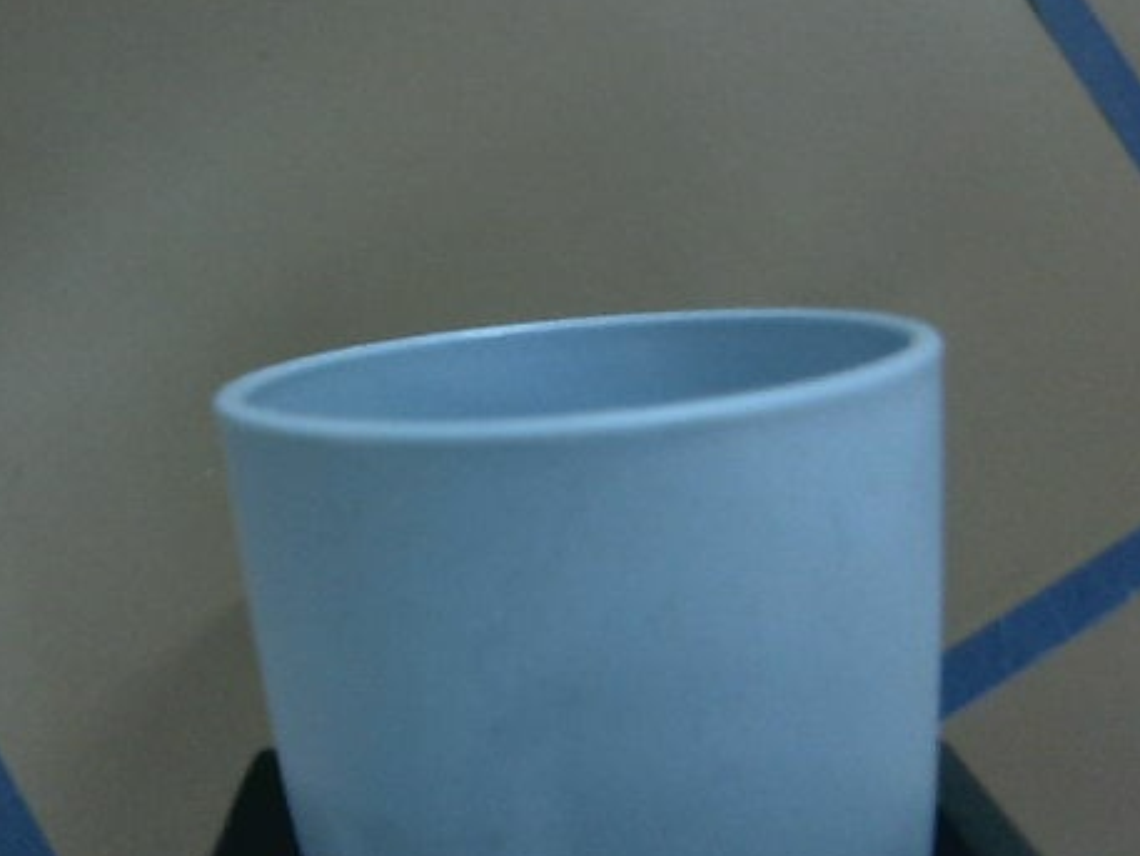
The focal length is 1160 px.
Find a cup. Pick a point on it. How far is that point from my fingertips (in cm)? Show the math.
Where the fingertips would meet: pixel (597, 793), depth ≈ 16.0 cm
Cup: pixel (597, 582), depth ≈ 10.4 cm
Ahead = object depth - fingertip depth = 10.4 - 16.0 = -5.6 cm
Right of the fingertips ≈ -0.4 cm
Down from the fingertips ≈ -3.9 cm
Distance = √(ahead² + right² + down²) = √((-5.6)² + (-0.4)² + (-3.9)²) = 6.8 cm
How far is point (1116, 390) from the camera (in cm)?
21.7
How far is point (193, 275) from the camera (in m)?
0.200
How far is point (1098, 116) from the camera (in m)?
0.221
